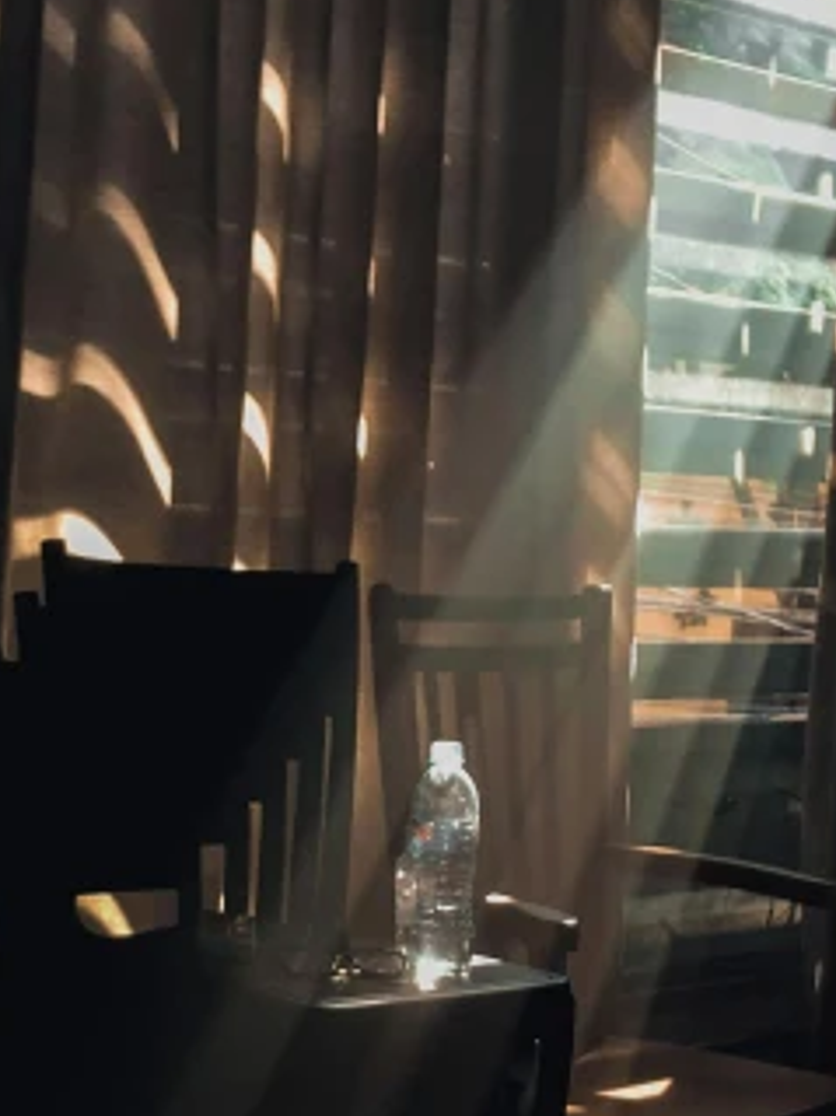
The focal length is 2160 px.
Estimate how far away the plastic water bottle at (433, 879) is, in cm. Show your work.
Opposite edges: (443, 739), (429, 989)
Actual span: about 31.0 cm
Span in the image = sqrt((443 - 429)^2 + (989 - 739)^2) = 250 px
Distance from the camera = focal length * actual span / span in the image = 2160 * 31.0 / 250 = 267.8 cm
